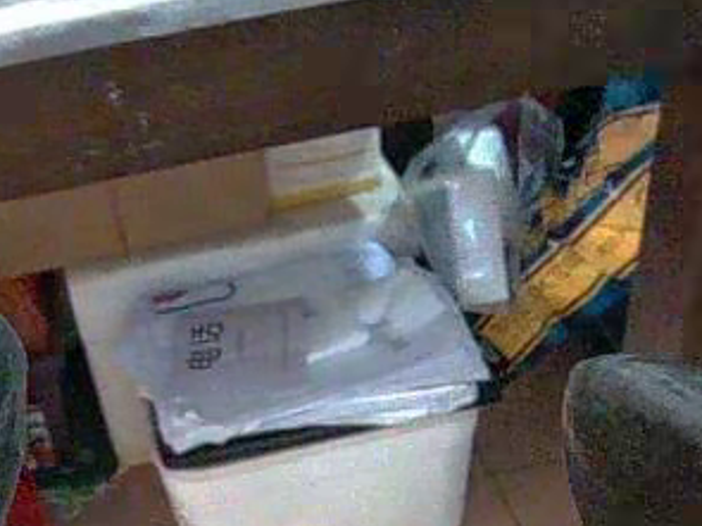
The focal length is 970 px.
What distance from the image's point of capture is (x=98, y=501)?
1.14 metres

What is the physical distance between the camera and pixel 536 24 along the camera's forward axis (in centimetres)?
50.2

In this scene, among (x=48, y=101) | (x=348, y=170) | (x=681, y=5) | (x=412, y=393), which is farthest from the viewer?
(x=348, y=170)

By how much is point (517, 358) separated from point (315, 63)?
2.274 ft

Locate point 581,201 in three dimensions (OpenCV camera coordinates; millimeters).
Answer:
(217, -57, 954)

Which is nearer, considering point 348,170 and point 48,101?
point 48,101

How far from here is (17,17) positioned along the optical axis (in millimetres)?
410

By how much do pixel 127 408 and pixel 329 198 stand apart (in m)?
0.33

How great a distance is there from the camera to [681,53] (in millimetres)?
540

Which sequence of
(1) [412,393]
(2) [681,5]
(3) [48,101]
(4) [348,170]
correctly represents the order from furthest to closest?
(4) [348,170], (1) [412,393], (2) [681,5], (3) [48,101]

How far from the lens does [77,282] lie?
3.278ft

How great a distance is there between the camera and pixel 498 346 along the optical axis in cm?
111.3

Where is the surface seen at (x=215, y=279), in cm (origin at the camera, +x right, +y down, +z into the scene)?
(-14.5, 1.8, 102.9)

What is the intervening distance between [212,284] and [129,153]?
552 mm

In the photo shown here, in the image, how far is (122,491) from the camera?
1.15 metres

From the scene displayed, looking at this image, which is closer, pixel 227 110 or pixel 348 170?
pixel 227 110

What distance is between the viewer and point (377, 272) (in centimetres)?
101.2

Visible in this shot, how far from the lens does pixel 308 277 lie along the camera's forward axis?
1015mm

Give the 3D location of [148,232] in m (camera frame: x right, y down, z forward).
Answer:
(-0.214, -0.032, 1.016)

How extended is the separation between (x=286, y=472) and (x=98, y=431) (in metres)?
0.35

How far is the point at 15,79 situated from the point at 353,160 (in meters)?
0.66

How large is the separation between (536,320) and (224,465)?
375 millimetres

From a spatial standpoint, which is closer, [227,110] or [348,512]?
[227,110]
